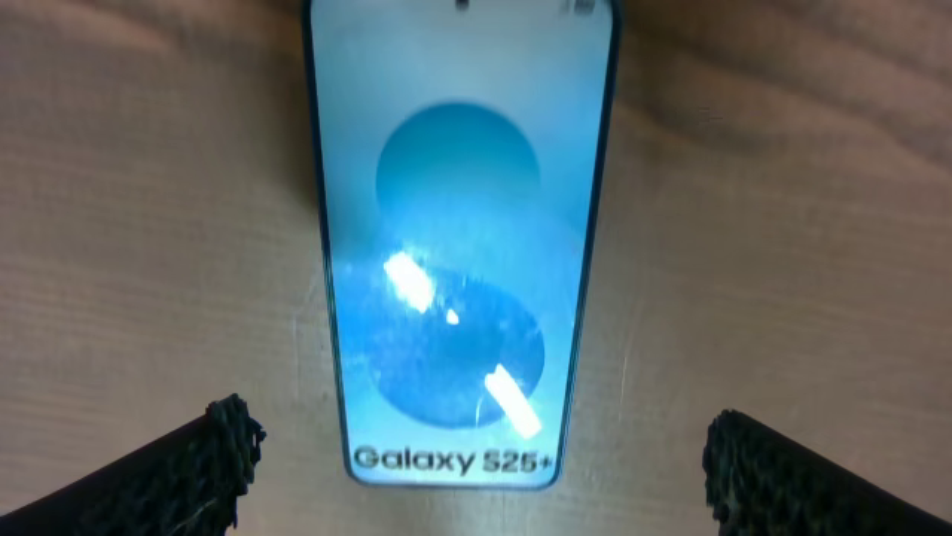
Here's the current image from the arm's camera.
The distance from the gripper fingertips to the phone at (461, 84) is what?
A) 15.2 cm B) 8.1 cm C) 28.6 cm
B
